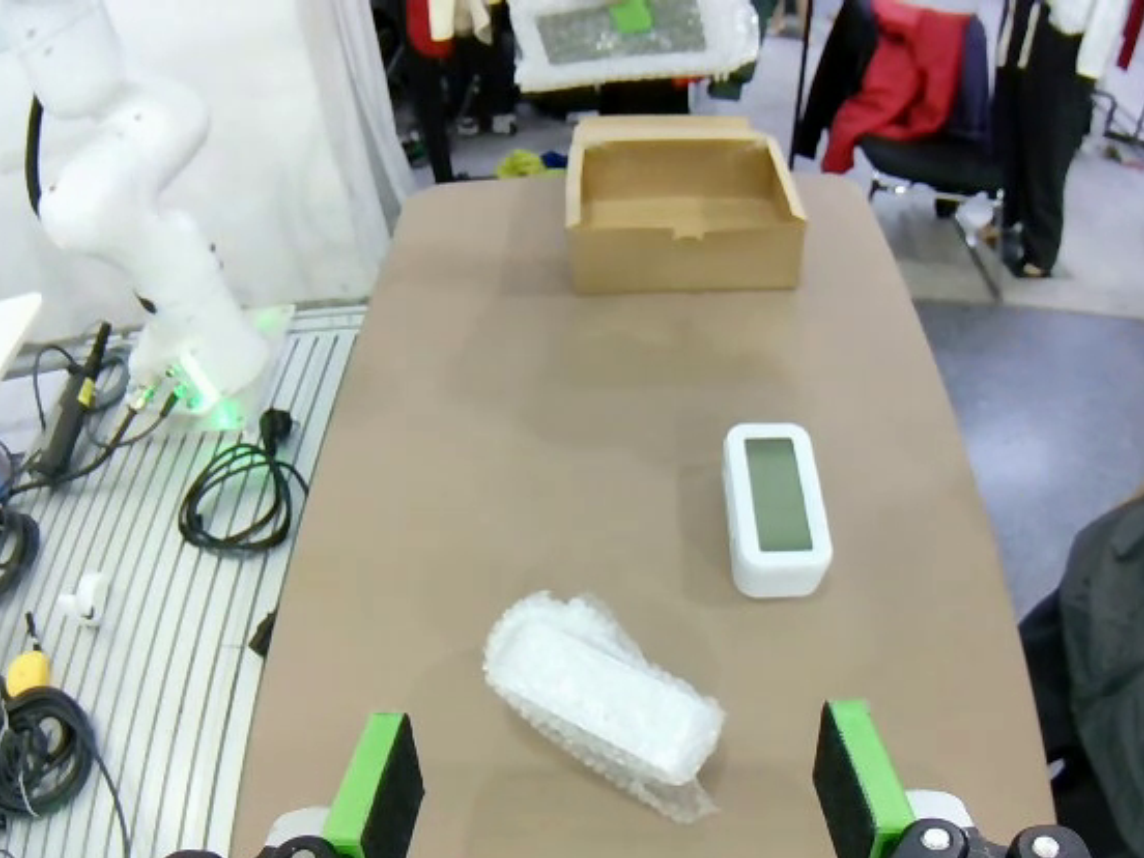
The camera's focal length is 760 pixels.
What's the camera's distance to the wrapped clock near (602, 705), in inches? About 17.4 in
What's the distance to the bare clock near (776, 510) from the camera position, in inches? About 22.0 in
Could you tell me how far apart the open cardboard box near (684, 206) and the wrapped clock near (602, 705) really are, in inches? About 25.9 in
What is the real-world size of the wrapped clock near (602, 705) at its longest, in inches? About 6.1 in
